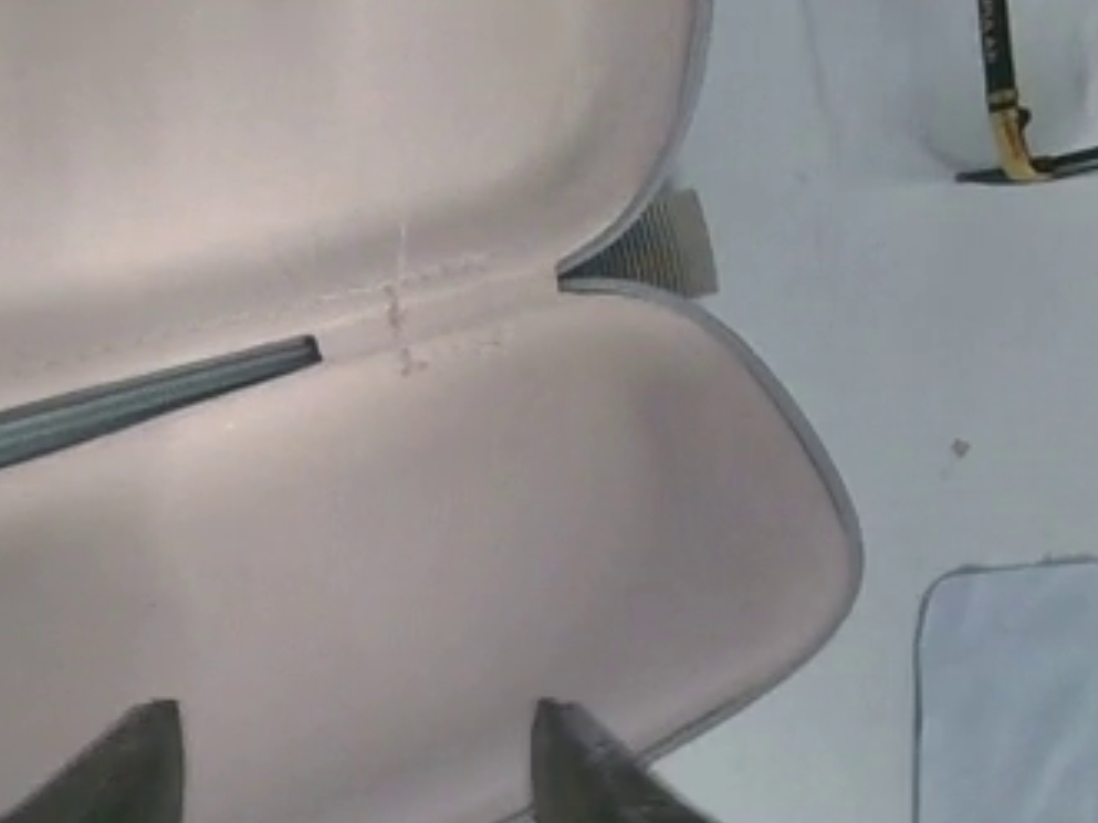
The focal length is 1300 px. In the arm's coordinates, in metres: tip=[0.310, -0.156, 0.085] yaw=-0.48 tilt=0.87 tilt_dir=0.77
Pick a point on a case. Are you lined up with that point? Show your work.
Case: pixel (77, 184)
Where the gripper would land if lowered vertically: (218, 635)
Gap right in the picture ≈ -0.019 m
Gap up in the picture ≈ 0.071 m
Picture right, in the arm's axes = (cos(yaw), sin(yaw)) = (cos(-0.48), sin(-0.48)) = (0.887, -0.462)
Picture up, in the arm's axes = (-sin(yaw), cos(yaw)) = (0.462, 0.887)
Move = gap right · picture right + gap up · picture up = -0.019 · (0.887, -0.462) + 0.071 · (0.462, 0.887) = (0.016, 0.072) m
Goal = tip + move = (0.310, -0.156) + (0.016, 0.072) = (0.326, -0.084) m
Length of the move = √(0.016² + 0.072²) = 0.074 m
Lined up (within 0.02 m)? 0.074 ≥ 0.02, so no
